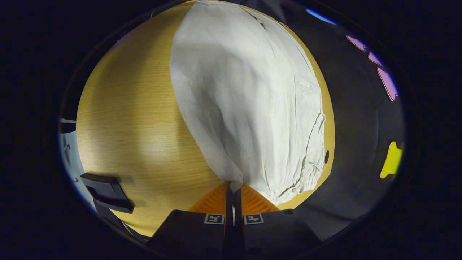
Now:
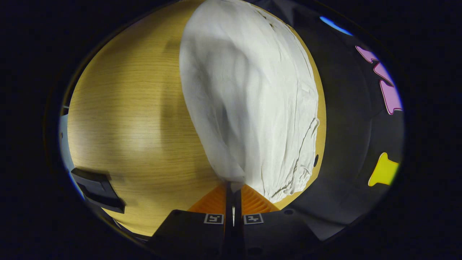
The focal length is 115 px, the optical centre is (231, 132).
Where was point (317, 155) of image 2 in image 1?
[327, 151]
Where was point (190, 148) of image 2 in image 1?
[192, 150]
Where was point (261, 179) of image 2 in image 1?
[264, 178]
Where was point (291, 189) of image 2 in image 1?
[300, 188]
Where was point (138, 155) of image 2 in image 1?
[145, 158]
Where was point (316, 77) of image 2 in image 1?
[316, 71]
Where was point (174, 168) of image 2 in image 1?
[178, 169]
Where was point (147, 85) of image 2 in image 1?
[148, 96]
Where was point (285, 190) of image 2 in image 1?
[293, 189]
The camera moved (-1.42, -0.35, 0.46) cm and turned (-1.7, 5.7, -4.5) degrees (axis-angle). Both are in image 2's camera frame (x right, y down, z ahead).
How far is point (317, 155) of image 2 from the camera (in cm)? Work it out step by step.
Match in image 1: (327, 151)
Lens distortion: too large to triangulate
Depth by eye ≈ 36.9 cm
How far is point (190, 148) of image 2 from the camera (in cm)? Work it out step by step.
Match in image 1: (192, 150)
Lens distortion: small
Without the rotation = (192, 150) rotated by (1.7, -5.7, 4.5) degrees = (178, 143)
Shift in x = 178 - 190 = -12 px
Pixels from centre = 178 - 231 = -53 px
Depth = (focal length * move right - pixels from centre * move ahead) / shift = (115 * (-1.42) - (-53) * 0.46) / (-12) = (-163.3 - (-24.38)) / (-12) = -138.92 / (-12) = 11.6 cm
